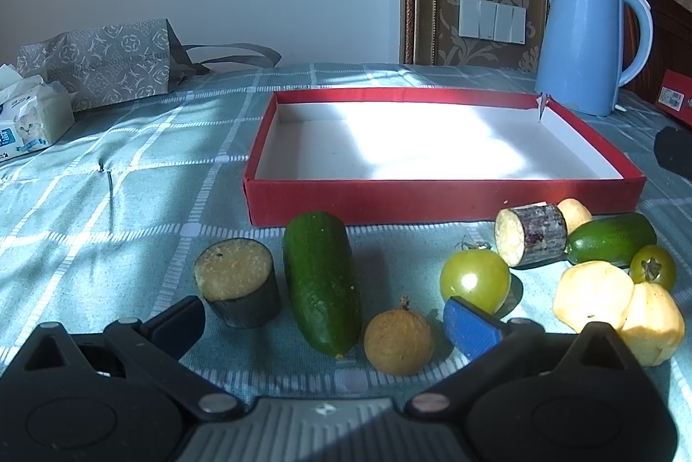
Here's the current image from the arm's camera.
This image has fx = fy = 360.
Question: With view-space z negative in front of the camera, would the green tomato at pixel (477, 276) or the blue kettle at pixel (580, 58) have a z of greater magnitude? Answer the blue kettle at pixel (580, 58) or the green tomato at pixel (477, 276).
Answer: the blue kettle

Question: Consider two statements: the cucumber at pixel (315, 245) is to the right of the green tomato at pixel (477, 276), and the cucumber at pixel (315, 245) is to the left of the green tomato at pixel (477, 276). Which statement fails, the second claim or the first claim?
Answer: the first claim

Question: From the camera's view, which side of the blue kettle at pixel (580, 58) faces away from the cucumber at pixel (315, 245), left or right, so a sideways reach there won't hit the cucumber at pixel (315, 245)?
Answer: right

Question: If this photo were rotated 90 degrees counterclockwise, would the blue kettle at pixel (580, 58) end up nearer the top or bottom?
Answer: top

